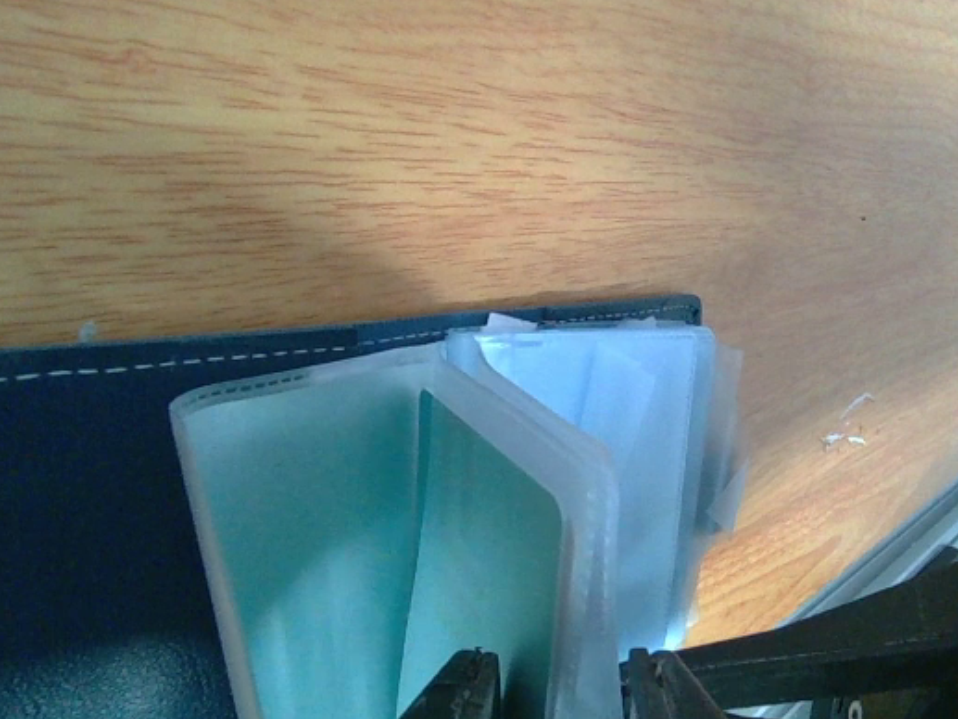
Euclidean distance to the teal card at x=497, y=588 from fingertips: 0.016 meters
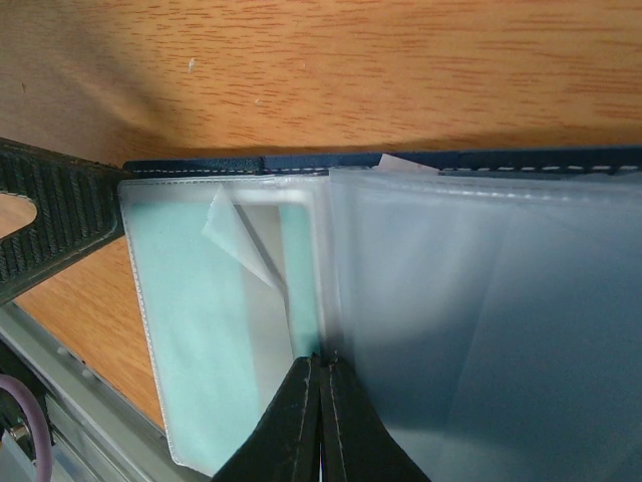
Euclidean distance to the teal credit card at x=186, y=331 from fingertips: 0.042 meters
